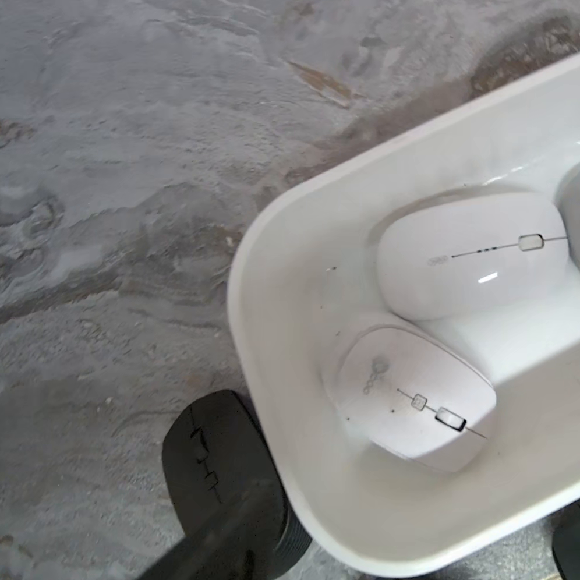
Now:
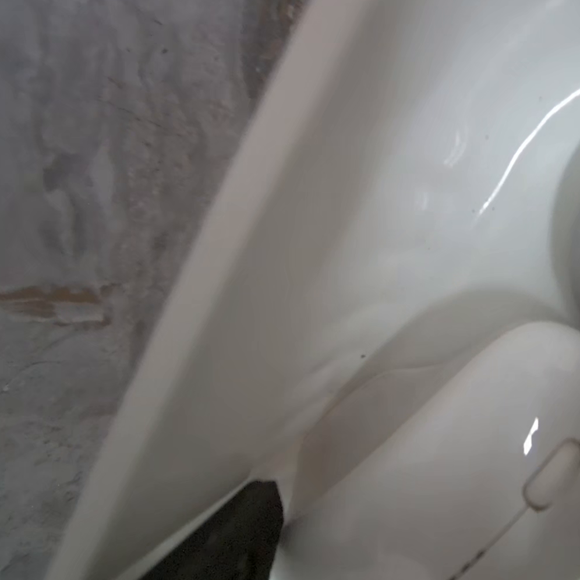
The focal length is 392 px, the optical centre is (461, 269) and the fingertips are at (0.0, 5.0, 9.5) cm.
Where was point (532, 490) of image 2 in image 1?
[522, 240]
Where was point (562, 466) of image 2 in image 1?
[534, 241]
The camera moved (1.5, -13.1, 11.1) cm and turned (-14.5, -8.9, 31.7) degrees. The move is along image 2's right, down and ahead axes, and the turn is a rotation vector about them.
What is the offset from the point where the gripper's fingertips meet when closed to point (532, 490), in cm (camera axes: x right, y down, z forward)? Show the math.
Same point in image 1: (522, 240)
Lens distortion: small
With the camera's turn undone = (522, 240) rotated by (14.5, 8.9, -31.7) degrees = (534, 89)
Parallax in y = 89 - 490 = -401 px
Pixels from centre = 89 - 269 = -180 px
Depth = (focal length × move down - pixels from centre × move ahead) / parallax = (392 × (-13.1) - (-180) × 11.1) / (-401) = (-5135.2 - (-1998)) / (-401) = -3137.2 / (-401) = 7.8 cm
Right of the camera ≈ 1.4 cm
Down from the camera ≈ 4.1 cm
Offset = (right, down, depth) - fingertips = (1.4, 4.1, 7.8) - (0.0, 5.0, 9.5) = (1.4, -0.9, -1.7) cm
Between the fingers? maybe
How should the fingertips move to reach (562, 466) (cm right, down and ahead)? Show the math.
Same point in image 1: (534, 241)
Lens distortion: small
With the camera's turn undone = (534, 241) rotated by (14.5, 8.9, -31.7) degrees = (546, 83)
Parallax in y = 83 - 466 = -383 px
Pixels from centre = 83 - 269 = -186 px
Depth = (focal length × move down - pixels from centre × move ahead) / parallax = (392 × (-13.1) - (-186) × 11.1) / (-383) = (-5135.2 - (-2064.6)) / (-383) = -3070.6 / (-383) = 8.0 cm
Right of the camera ≈ 2.1 cm
Down from the camera ≈ 3.8 cm
Offset = (right, down, depth) - fingertips = (2.1, 3.8, 8.0) - (0.0, 5.0, 9.5) = (2.1, -1.2, -1.5) cm
Between the fingers? maybe
